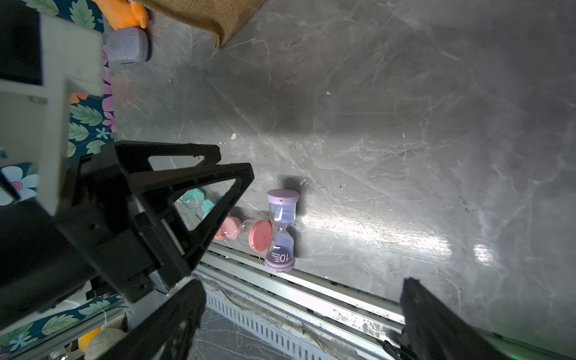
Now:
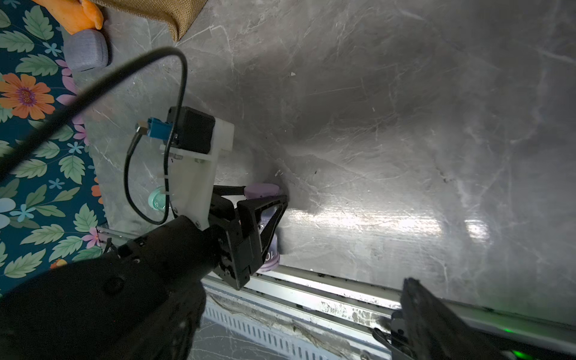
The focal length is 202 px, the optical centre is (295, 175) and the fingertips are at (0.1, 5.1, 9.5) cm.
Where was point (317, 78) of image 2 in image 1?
[352, 100]
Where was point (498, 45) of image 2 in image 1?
[529, 93]
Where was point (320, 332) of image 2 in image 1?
[328, 338]
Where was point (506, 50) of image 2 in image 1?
[536, 98]
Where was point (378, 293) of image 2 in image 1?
[390, 308]
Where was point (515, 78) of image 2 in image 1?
[542, 125]
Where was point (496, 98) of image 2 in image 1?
[523, 140]
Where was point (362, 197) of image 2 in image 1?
[384, 215]
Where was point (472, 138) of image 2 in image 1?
[497, 174]
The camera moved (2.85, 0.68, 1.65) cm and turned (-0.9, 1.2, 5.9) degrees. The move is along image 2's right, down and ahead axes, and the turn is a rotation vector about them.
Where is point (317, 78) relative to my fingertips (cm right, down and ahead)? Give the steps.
In image 1: (352, 100)
Lens distortion: small
With the camera's turn undone = (352, 100) rotated by (0.9, -1.2, -5.9) degrees = (340, 92)
Parallax in x = 340 - 317 = 23 px
Pixels from centre = 340 - 295 = 45 px
Depth = (focal length * move right - pixels from centre * move ahead) / parallax = (202 * 2.85 - 45 * 1.65) / 23 = (575.7 - 74.25) / 23 = 501.45 / 23 = 21.8 cm
Right of the camera ≈ 2.3 cm
Down from the camera ≈ -9.8 cm
Offset = (right, down, depth) - fingertips = (2.3, -9.8, 21.8) - (0.1, 5.1, 9.5) = (2.2, -14.9, 12.3) cm
Between the fingers? no
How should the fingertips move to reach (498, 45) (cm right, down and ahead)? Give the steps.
In image 1: (529, 93)
Lens distortion: small, but non-square pixels can throw off triangulation
Estimated depth ≈ 15.1 cm
Right of the camera ≈ 15.2 cm
Down from the camera ≈ -9.2 cm
Offset = (right, down, depth) - fingertips = (15.2, -9.2, 15.1) - (0.1, 5.1, 9.5) = (15.1, -14.3, 5.6) cm
Between the fingers? no
